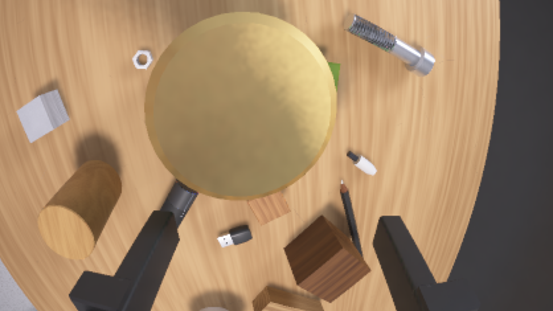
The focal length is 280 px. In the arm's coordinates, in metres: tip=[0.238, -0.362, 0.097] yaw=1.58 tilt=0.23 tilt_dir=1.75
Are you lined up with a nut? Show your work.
Nut: pixel (136, 60)
Going straight down, the gripper lands at: (253, 165)
Error right in the image ≈ -0.080 m
Error up in the image ≈ 0.078 m
Image right, in the arm's axes = (cos(yaw), sin(yaw)) = (cos(1.58), sin(1.58)) = (-0.009, 1.000)
Image up, in the arm's axes = (-sin(yaw), cos(yaw)) = (-1.000, -0.009)
Move = error right × image right + error up × image up = -0.080 × (-0.009, 1.000) + 0.078 × (-1.000, -0.009) = (-0.077, -0.081) m
Goal = tip + move = (0.238, -0.362) + (-0.077, -0.081) = (0.161, -0.443) m
Distance to move = √((-0.077)² + (-0.081)²) = 0.112 m
Lined up (within 0.02 m)? 0.112 ≥ 0.02, so no
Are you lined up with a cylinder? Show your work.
Cylinder: pixel (80, 209)
Going straight down, the gripper lands at: (253, 165)
Error right in the image ≈ -0.115 m
Error up in the image ≈ -0.003 m
Image right, in the arm's axes = (cos(yaw), sin(yaw)) = (cos(1.58), sin(1.58)) = (-0.009, 1.000)
Image up, in the arm's axes = (-sin(yaw), cos(yaw)) = (-1.000, -0.009)
Move = error right × image right + error up × image up = -0.115 × (-0.009, 1.000) + (-0.003) × (-1.000, -0.009) = (0.004, -0.115) m
Goal = tip + move = (0.238, -0.362) + (0.004, -0.115) = (0.242, -0.477) m
Distance to move = √(0.004² + (-0.115)²) = 0.115 m
Lined up (within 0.02 m)? 0.115 ≥ 0.02, so no
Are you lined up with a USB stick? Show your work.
USB stick: pixel (236, 236)
Going straight down, the gripper lands at: (253, 165)
Error right in the image ≈ -0.015 m
Error up in the image ≈ -0.074 m
Image right, in the arm's axes = (cos(yaw), sin(yaw)) = (cos(1.58), sin(1.58)) = (-0.009, 1.000)
Image up, in the arm's axes = (-sin(yaw), cos(yaw)) = (-1.000, -0.009)
Move = error right × image right + error up × image up = -0.015 × (-0.009, 1.000) + (-0.074) × (-1.000, -0.009) = (0.074, -0.014) m
Goal = tip + move = (0.238, -0.362) + (0.074, -0.014) = (0.312, -0.376) m
Distance to move = √(0.074² + (-0.014)²) = 0.075 m
Lined up (within 0.02 m)? 0.075 ≥ 0.02, so no
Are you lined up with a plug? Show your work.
Plug: pixel (361, 163)
Going straight down, the gripper lands at: (253, 165)
Error right in the image ≈ 0.098 m
Error up in the image ≈ -0.013 m
Image right, in the arm's axes = (cos(yaw), sin(yaw)) = (cos(1.58), sin(1.58)) = (-0.009, 1.000)
Image up, in the arm's axes = (-sin(yaw), cos(yaw)) = (-1.000, -0.009)
Move = error right × image right + error up × image up = 0.098 × (-0.009, 1.000) + (-0.013) × (-1.000, -0.009) = (0.012, 0.098) m
Goal = tip + move = (0.238, -0.362) + (0.012, 0.098) = (0.250, -0.264) m
Distance to move = √(0.012² + 0.098²) = 0.099 m
Lined up (within 0.02 m)? 0.099 ≥ 0.02, so no
